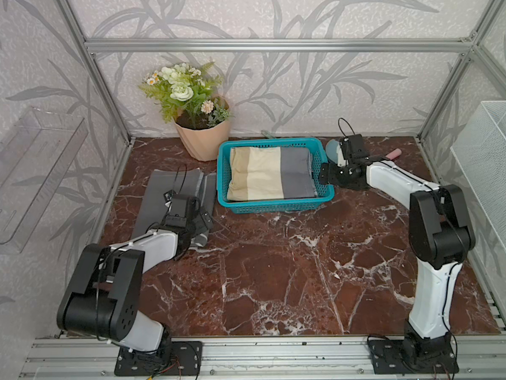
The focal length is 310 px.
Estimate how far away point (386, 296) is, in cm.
84.9
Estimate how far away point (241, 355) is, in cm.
76.4
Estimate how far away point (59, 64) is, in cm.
88.0
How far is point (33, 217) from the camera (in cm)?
63.3
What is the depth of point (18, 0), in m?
0.73
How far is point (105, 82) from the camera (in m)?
1.06
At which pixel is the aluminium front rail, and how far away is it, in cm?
(45, 361), 76.1 cm
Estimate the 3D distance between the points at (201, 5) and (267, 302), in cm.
84.9
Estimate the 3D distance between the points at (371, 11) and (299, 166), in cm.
51.3
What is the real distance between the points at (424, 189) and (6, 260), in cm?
90.2
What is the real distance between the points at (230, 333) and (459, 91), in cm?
104.8
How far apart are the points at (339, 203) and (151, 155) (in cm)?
70.7
